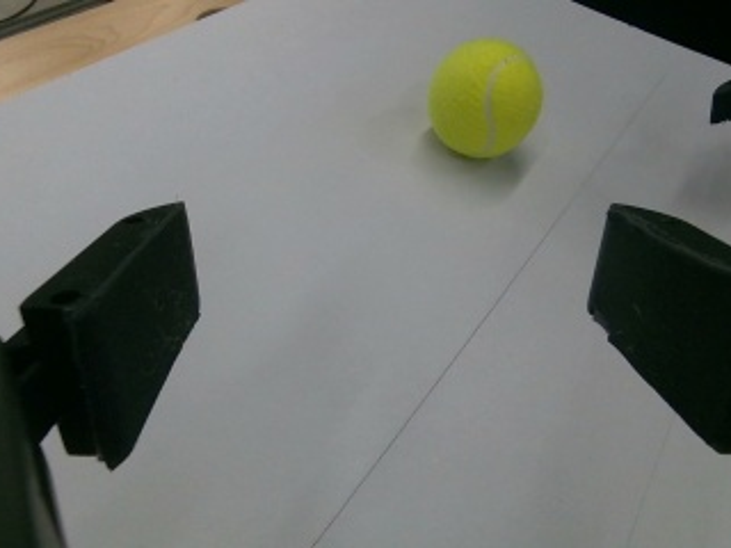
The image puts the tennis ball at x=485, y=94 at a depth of 0.266 m.
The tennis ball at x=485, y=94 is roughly 0.063 m across.
